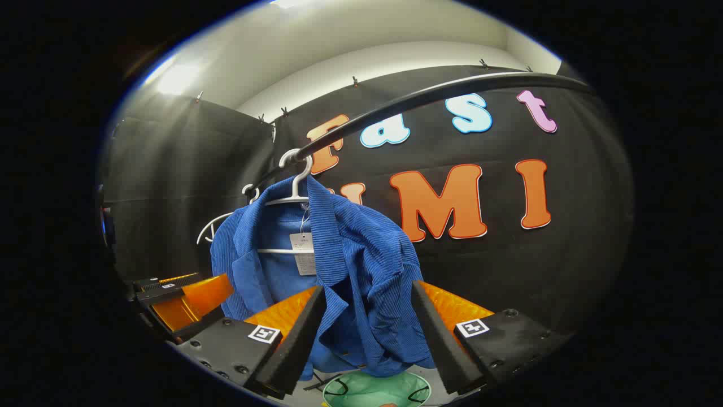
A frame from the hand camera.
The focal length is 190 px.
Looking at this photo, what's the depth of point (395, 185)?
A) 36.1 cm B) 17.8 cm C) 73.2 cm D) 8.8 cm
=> C) 73.2 cm
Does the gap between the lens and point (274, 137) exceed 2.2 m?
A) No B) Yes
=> A) No
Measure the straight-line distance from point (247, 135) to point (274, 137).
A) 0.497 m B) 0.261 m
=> B) 0.261 m
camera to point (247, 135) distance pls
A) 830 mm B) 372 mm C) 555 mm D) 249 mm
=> A) 830 mm
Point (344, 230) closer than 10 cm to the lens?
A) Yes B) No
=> B) No
